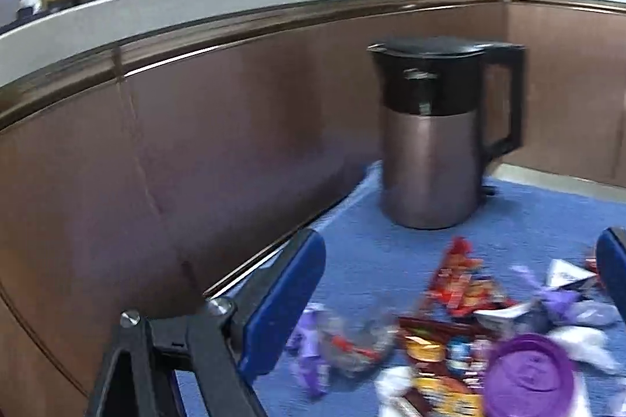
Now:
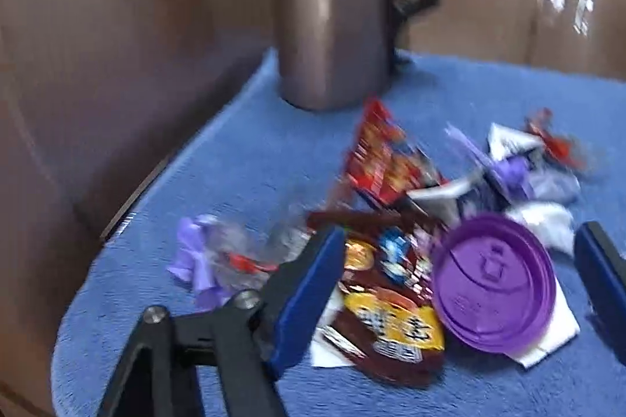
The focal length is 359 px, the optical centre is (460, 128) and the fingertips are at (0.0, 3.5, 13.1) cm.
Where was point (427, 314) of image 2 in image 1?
[475, 398]
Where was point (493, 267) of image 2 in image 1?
[532, 372]
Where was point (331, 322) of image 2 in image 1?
[402, 394]
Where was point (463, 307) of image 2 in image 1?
[503, 397]
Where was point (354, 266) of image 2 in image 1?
[427, 359]
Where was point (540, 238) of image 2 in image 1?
[574, 354]
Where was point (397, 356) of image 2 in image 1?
out of view
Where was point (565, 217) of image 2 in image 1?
[600, 338]
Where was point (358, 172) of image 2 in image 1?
[440, 289]
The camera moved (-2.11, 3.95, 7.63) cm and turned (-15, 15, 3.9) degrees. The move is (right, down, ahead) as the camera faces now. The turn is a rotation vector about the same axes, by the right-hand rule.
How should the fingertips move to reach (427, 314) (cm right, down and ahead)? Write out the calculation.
Match in image 1: (475, 398)
Lens distortion: too large to triangulate
Depth by eye ≈ 18.8 cm
Right of the camera ≈ -1.9 cm
Down from the camera ≈ 10.8 cm
Offset = (right, down, depth) - fingertips = (-1.9, 10.8, 18.8) - (0.0, 3.5, 13.1) = (-1.9, 7.3, 5.7) cm
Would closing now pinch that exact spot? no
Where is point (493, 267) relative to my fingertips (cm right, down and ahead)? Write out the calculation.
Match in image 1: (532, 372)
Lens distortion: too large to triangulate
Depth by eye ≈ 21.3 cm
Right of the camera ≈ 2.1 cm
Down from the camera ≈ 8.7 cm
Offset = (right, down, depth) - fingertips = (2.1, 8.7, 21.3) - (0.0, 3.5, 13.1) = (2.1, 5.2, 8.2) cm
Would closing now pinch that exact spot? no
